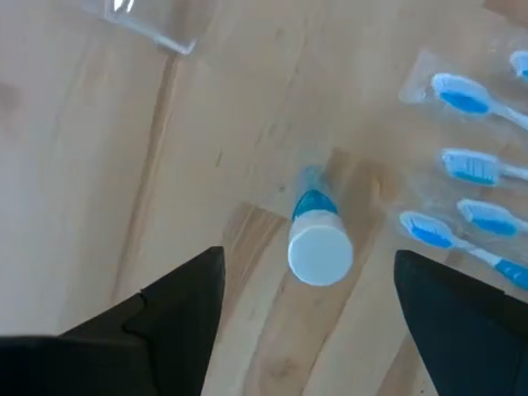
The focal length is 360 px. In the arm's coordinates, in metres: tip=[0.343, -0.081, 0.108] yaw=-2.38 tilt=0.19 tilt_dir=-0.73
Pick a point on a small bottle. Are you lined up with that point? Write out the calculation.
Small bottle: at (320, 249)
Spot straight below the gripper: (306, 242)
Offset right in the picture ≈ 0.005 m
Offset up in the picture ≈ -0.002 m
Picture right, in the arm's axes = (cos(yaw), sin(yaw)) = (cos(-2.38), sin(-2.38)) = (-0.724, -0.690)
Picture up, in the arm's axes = (-sin(yaw), cos(yaw)) = (0.690, -0.724)
Move = offset right × picture right + offset up × picture up = 0.005 × (-0.724, -0.690) + (-0.002) × (0.690, -0.724) = (-0.005, -0.002) m
Goal = tip + move = (0.343, -0.081) + (-0.005, -0.002) = (0.338, -0.083) m
Distance to move = √((-0.005)² + (-0.002)²) = 0.005 m
Lined up (within 0.02 m)? 0.005 < 0.02, so yes
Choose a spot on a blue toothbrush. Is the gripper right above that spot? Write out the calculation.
Blue toothbrush: at (427, 229)
Spot straight below the gripper: (306, 242)
Offset right in the picture ≈ 0.089 m
Offset up in the picture ≈ -0.021 m (measured parallel to the ground, though from here the point appears above the landing spot)
Picture right, in the arm's axes = (cos(yaw), sin(yaw)) = (cos(-2.38), sin(-2.38)) = (-0.724, -0.690)
Picture up, in the arm's axes = (-sin(yaw), cos(yaw)) = (0.690, -0.724)
Move = offset right × picture right + offset up × picture up = 0.089 × (-0.724, -0.690) + (-0.021) × (0.690, -0.724) = (-0.079, -0.046) m
Goal = tip + move = (0.343, -0.081) + (-0.079, -0.046) = (0.264, -0.127) m
Distance to move = √((-0.079)² + (-0.046)²) = 0.091 m
Lined up (within 0.02 m)? 0.091 ≥ 0.02, so no
